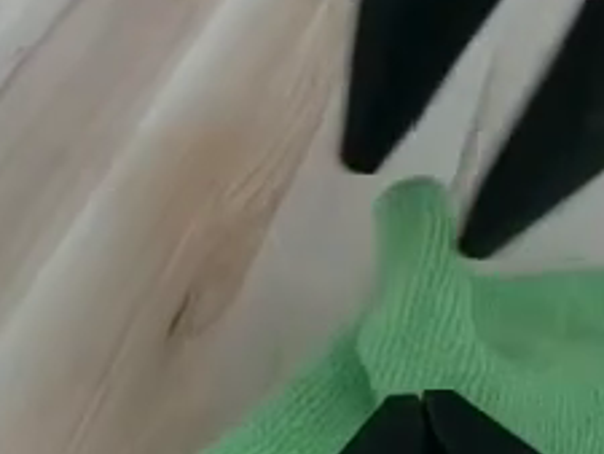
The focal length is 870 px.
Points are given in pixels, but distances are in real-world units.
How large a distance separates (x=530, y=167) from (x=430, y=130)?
11.7 cm

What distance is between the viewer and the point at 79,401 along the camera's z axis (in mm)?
190

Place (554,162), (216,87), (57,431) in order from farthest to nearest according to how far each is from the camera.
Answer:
(216,87)
(57,431)
(554,162)

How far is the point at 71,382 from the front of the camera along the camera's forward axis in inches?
7.54

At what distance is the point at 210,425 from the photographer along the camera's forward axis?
197 mm

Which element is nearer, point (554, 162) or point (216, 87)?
point (554, 162)

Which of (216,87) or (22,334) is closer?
(22,334)

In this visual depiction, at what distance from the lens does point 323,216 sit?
240 millimetres

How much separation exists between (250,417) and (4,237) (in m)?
0.071

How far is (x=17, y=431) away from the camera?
18.2 cm

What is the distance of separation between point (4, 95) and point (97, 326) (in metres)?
0.067

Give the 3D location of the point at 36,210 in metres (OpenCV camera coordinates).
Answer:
(-0.063, -0.004, 0.211)

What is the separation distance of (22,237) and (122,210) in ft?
0.083

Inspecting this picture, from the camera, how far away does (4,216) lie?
20.7 centimetres

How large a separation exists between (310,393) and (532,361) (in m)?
0.070

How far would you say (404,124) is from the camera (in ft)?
0.605

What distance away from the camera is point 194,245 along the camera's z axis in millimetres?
221

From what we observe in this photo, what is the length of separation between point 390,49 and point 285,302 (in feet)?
0.245

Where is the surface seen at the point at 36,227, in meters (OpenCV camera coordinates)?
(-0.063, 0.000, 0.208)

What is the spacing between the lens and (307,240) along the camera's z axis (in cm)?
23.3

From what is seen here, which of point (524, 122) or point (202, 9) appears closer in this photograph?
point (524, 122)

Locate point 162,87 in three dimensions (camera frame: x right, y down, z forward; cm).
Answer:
(-3.8, -3.8, 24.3)

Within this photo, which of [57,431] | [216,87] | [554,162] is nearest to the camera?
[554,162]
